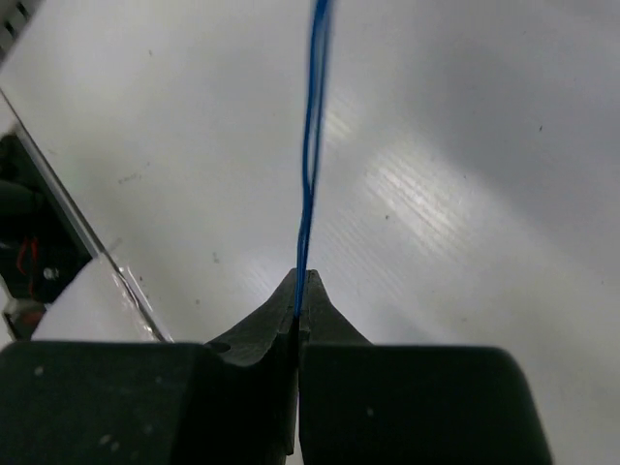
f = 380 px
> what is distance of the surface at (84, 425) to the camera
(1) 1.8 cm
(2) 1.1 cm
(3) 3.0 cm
(3) 3.0 cm
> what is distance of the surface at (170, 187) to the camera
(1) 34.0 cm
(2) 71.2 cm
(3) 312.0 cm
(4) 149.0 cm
(1) 34.0 cm
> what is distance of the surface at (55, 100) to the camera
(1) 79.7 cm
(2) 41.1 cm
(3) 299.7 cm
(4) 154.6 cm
(2) 41.1 cm
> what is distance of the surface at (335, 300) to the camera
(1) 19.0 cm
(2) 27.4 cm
(2) 27.4 cm
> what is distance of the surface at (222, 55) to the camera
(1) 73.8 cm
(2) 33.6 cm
(2) 33.6 cm
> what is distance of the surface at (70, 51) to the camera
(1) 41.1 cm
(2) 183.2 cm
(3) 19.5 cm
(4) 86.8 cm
(1) 41.1 cm
